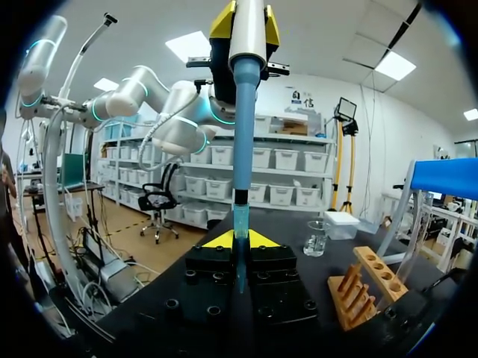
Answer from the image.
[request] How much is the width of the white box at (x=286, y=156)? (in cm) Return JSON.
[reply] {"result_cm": 24.9}
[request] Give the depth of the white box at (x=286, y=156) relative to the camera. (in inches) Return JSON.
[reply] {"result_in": 69.8}
